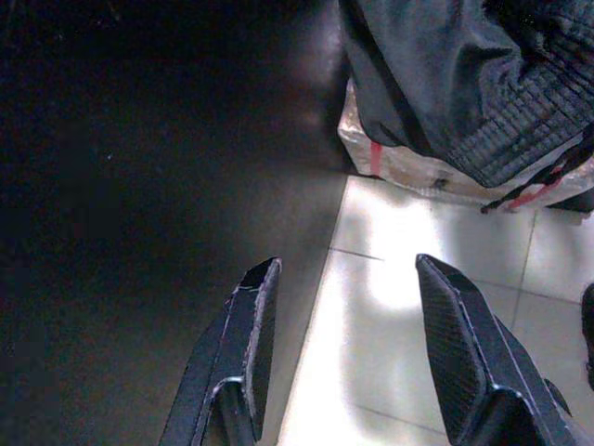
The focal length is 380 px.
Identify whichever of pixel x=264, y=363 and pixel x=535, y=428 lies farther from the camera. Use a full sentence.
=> In terms of distance to the camera, between pixel x=264, y=363 and pixel x=535, y=428 the larger belongs to pixel x=264, y=363.
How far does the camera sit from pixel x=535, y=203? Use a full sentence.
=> Pixel x=535, y=203 appears at a camera distance of 57.6 cm.
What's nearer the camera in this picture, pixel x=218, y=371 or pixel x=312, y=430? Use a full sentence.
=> Of pixel x=218, y=371 and pixel x=312, y=430, nearest the camera position is pixel x=218, y=371.
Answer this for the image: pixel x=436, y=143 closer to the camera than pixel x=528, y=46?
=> No.
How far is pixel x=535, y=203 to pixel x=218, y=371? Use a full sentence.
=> Pixel x=218, y=371 lies at a distance from pixel x=535, y=203 of about 63.5 cm.
